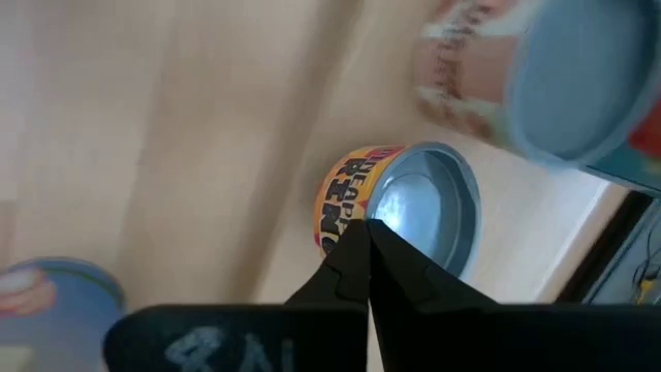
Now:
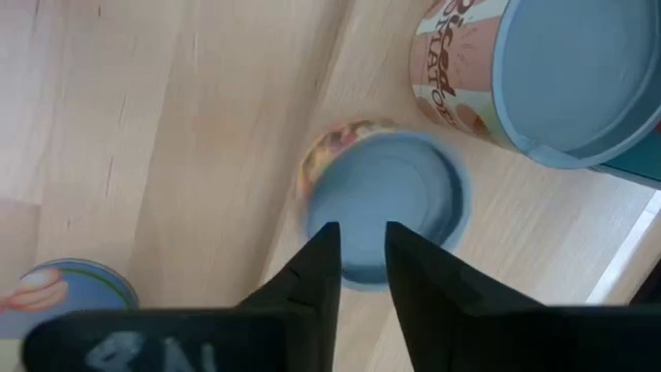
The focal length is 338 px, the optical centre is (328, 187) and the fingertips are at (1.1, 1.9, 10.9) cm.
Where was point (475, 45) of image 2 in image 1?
[490, 59]
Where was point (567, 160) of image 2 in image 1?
[559, 163]
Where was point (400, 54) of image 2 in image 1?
[402, 53]
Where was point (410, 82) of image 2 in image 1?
[413, 81]
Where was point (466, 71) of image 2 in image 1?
[478, 81]
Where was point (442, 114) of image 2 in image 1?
[447, 115]
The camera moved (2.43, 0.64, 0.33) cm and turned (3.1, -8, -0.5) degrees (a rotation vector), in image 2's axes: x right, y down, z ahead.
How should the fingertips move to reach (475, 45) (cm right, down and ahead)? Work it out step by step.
Match in image 1: (490, 59)
Lens distortion: small
With the camera's turn undone = (490, 59) rotated by (-3.1, 8, 0.5) degrees = (550, 72)
Shift in x = 550 − 475 = 75 px
Pixels from centre = 550 − 328 = 222 px
Depth = (focal length × move right − pixels from centre × move ahead) / shift = (338 × 2.43 − 222 × 0.33) / 75 = (821.34 − 73.26) / 75 = 748.08 / 75 = 10.0 cm
Right of the camera = (x − centre x) × depth / focal length = (475 − 328) × 10.0 / 338 = 4.3 cm
Down from the camera = (y − centre y) × depth / focal length = (45 − 187) × 10.0 / 338 = -4.2 cm
From the fingertips = (right, down, depth) − fingertips = (4.3, -4.2, 10.0) − (1.1, 1.9, 10.9) = (3.2, -6.1, -0.9) cm
Would the fingertips close on that exact spot? no
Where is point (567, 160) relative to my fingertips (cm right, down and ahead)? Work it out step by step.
Match in image 1: (559, 163)
Lens distortion: small
With the camera's turn undone = (559, 163) rotated by (-3.1, 8, 0.5) degrees = (636, 182)
Shift in x = 636 − 567 = 69 px
Pixels from centre = 636 − 328 = 308 px
Depth = (focal length × move right − pixels from centre × move ahead) / shift = (338 × 2.43 − 308 × 0.33) / 69 = (821.34 − 101.64) / 69 = 719.7 / 69 = 10.4 cm
Right of the camera = (x − centre x) × depth / focal length = (567 − 328) × 10.4 / 338 = 7.4 cm
Down from the camera = (y − centre y) × depth / focal length = (160 − 187) × 10.4 / 338 = -0.8 cm
From the fingertips = (right, down, depth) − fingertips = (7.4, -0.8, 10.4) − (1.1, 1.9, 10.9) = (6.3, -2.7, -0.5) cm
Would the fingertips close on that exact spot? no
